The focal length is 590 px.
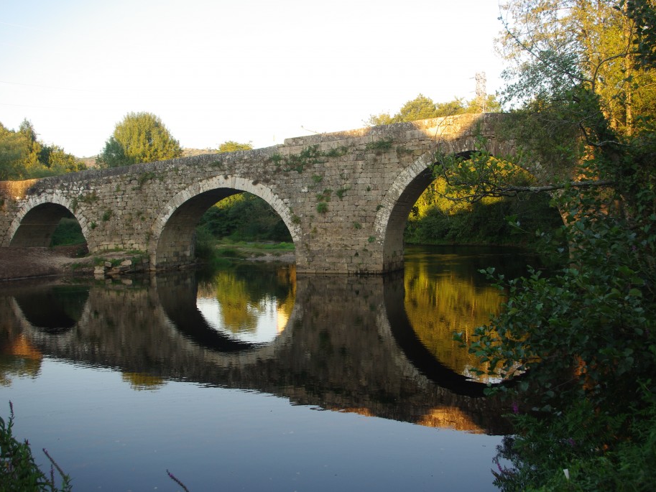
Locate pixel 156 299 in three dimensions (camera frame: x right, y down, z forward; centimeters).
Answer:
(-380, 118, 1312)

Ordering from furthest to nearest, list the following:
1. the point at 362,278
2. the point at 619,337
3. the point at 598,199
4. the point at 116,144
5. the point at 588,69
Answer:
the point at 116,144, the point at 362,278, the point at 588,69, the point at 598,199, the point at 619,337

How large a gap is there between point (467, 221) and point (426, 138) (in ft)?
51.4

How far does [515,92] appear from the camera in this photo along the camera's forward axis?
8902 millimetres

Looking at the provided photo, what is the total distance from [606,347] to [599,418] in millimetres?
632

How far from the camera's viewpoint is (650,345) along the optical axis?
3.12 m

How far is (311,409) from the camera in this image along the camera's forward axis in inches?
209

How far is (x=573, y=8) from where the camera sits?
11.1m

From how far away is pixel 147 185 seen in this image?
62.3ft

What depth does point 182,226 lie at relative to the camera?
2018cm

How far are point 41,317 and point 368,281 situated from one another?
23.8 ft

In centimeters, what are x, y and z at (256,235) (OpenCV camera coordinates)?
(-406, -61, 3361)

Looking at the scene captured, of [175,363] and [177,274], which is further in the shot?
[177,274]

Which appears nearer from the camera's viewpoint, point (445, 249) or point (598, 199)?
point (598, 199)

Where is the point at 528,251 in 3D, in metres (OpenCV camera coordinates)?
(7.87, 0.20, 23.09)

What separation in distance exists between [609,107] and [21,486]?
874 centimetres

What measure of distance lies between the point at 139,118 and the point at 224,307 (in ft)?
127

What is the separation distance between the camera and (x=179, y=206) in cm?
1838

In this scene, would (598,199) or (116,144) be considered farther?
(116,144)

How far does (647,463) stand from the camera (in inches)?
118

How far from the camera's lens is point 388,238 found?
50.3 feet

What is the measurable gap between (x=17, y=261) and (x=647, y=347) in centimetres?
1934

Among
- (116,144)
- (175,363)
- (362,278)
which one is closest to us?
(175,363)
